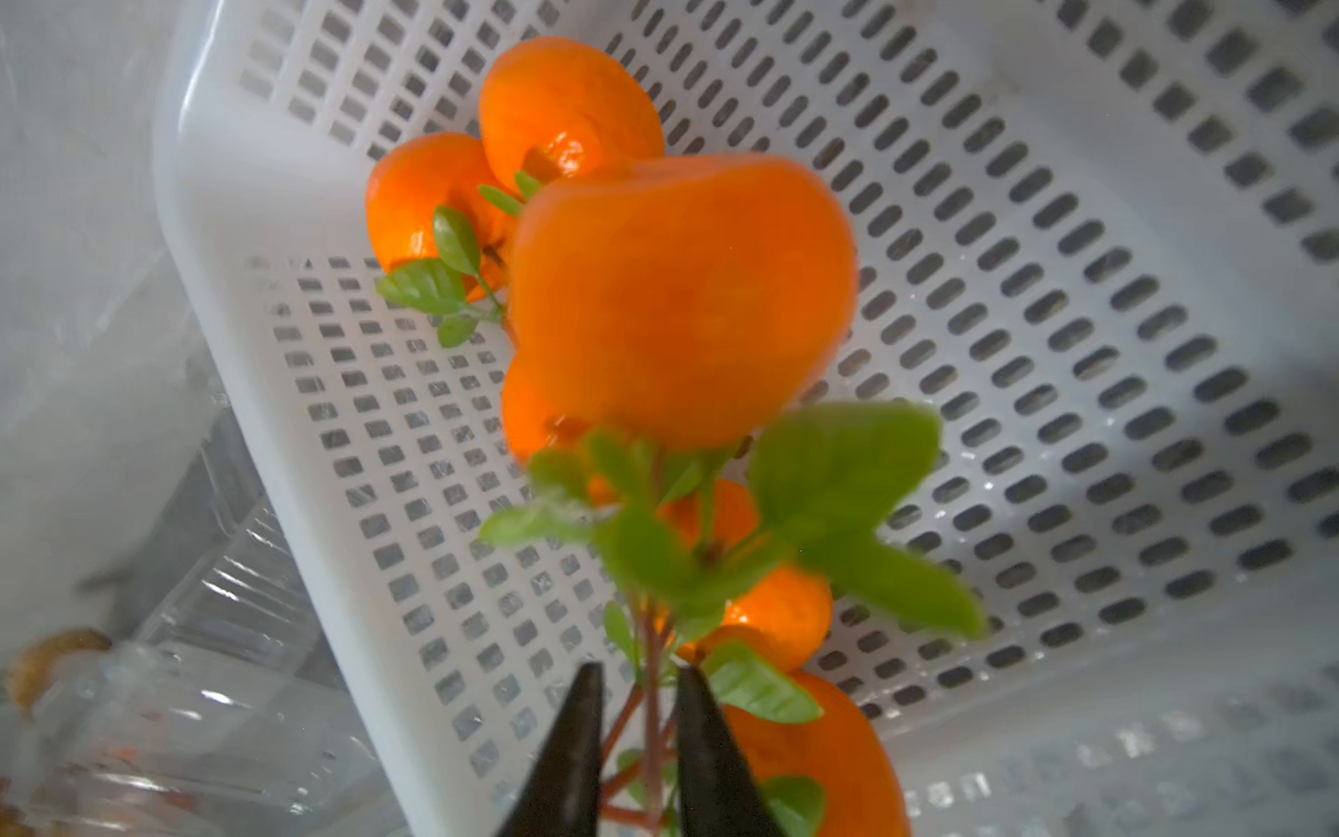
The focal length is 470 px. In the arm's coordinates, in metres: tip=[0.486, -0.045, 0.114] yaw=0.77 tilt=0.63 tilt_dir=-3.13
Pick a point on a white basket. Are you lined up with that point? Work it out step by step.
White basket: pixel (1076, 161)
Going straight down, the gripper lands at: (764, 552)
Gap right in the picture ~ 0.085 m
Gap up in the picture ~ 0.115 m
Picture right, in the arm's axes = (cos(yaw), sin(yaw)) = (cos(0.77), sin(0.77)) = (0.718, 0.696)
Picture up, in the arm's axes = (-sin(yaw), cos(yaw)) = (-0.696, 0.718)
Move = gap right * picture right + gap up * picture up = 0.085 * (0.718, 0.696) + 0.115 * (-0.696, 0.718) = (-0.019, 0.142) m
Target = tip + move = (0.486, -0.045) + (-0.019, 0.142) = (0.467, 0.097) m
Length of the move = sqrt((-0.019)**2 + 0.142**2) = 0.143 m
Lined up (within 0.02 m)? 0.143 >= 0.02, so no
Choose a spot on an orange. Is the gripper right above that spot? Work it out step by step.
Orange: pixel (569, 117)
Going straight down, the gripper lands at: (764, 552)
Gap right in the picture ~ -0.042 m
Gap up in the picture ~ 0.129 m
Picture right, in the arm's axes = (cos(yaw), sin(yaw)) = (cos(0.77), sin(0.77)) = (0.718, 0.696)
Picture up, in the arm's axes = (-sin(yaw), cos(yaw)) = (-0.696, 0.718)
Move = gap right * picture right + gap up * picture up = -0.042 * (0.718, 0.696) + 0.129 * (-0.696, 0.718) = (-0.120, 0.063) m
Target = tip + move = (0.486, -0.045) + (-0.120, 0.063) = (0.366, 0.018) m
Length of the move = sqrt((-0.120)**2 + 0.063**2) = 0.136 m
Lined up (within 0.02 m)? 0.136 >= 0.02, so no
